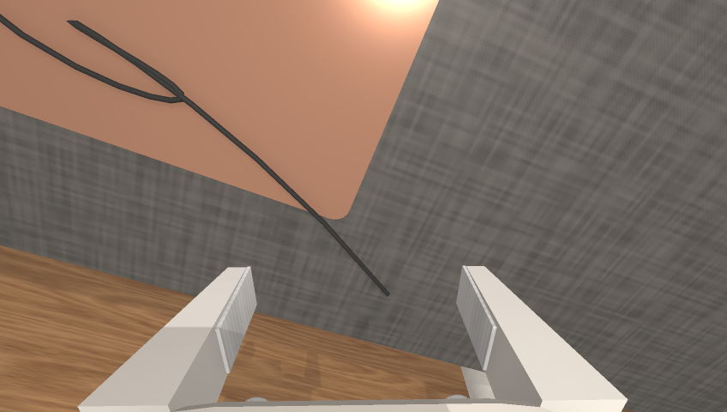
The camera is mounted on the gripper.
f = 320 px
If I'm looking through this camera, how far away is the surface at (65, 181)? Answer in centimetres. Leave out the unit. 19
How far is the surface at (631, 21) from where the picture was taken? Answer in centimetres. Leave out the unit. 15
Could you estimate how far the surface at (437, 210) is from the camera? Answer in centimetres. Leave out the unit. 20
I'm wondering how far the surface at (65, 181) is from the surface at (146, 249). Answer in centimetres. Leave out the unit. 6
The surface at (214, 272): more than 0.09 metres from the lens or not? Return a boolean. true
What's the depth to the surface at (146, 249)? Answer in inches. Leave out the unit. 8
